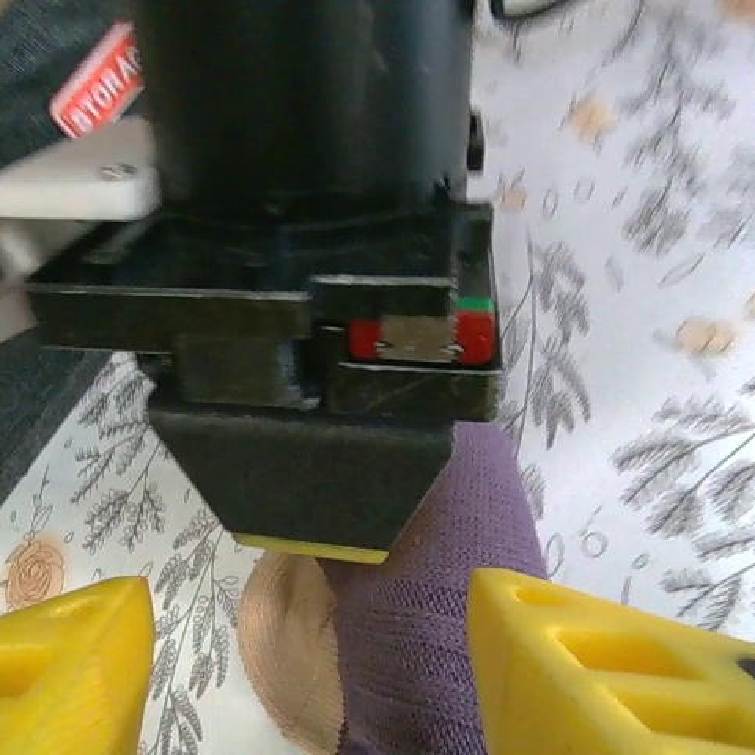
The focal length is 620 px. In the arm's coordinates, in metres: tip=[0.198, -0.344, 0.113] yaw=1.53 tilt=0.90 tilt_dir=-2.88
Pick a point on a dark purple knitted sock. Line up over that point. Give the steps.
Dark purple knitted sock: pixel (401, 609)
Going straight down, the gripper lands at: (382, 611)
Offset right in the picture ≈ 0.004 m
Offset up in the picture ≈ 0.001 m
Picture right, in the arm's axes = (cos(yaw), sin(yaw)) = (cos(1.53), sin(1.53)) = (0.041, 0.999)
Picture up, in the arm's axes = (-sin(yaw), cos(yaw)) = (-0.999, 0.041)
Move = offset right × picture right + offset up × picture up = 0.004 × (0.041, 0.999) + 0.001 × (-0.999, 0.041) = (-0.001, 0.004) m
Target = tip + move = (0.198, -0.344) + (-0.001, 0.004) = (0.197, -0.340) m
Length of the move = √((-0.001)² + 0.004²) = 0.004 m
Lined up already (within 0.02 m)? 0.004 < 0.02, so yes
